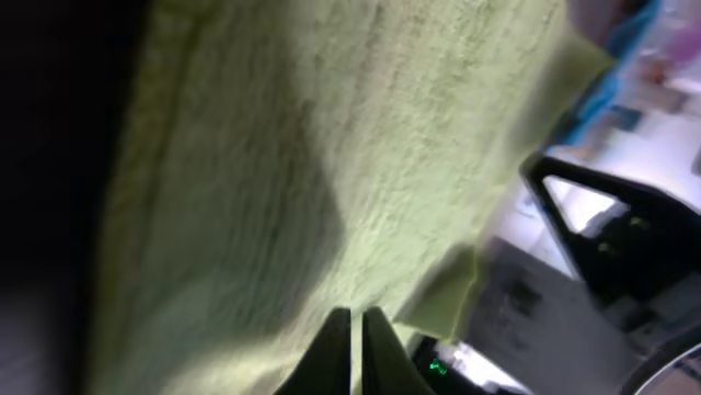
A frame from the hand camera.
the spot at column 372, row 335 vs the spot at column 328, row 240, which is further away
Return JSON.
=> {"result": "spot at column 328, row 240"}
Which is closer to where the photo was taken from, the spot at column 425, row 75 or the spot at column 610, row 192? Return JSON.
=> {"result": "spot at column 425, row 75"}
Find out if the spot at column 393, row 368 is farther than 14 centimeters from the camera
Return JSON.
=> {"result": false}
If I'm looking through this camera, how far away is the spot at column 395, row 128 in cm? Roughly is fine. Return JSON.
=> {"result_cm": 10}
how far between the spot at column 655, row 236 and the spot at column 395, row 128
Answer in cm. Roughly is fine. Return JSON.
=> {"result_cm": 18}
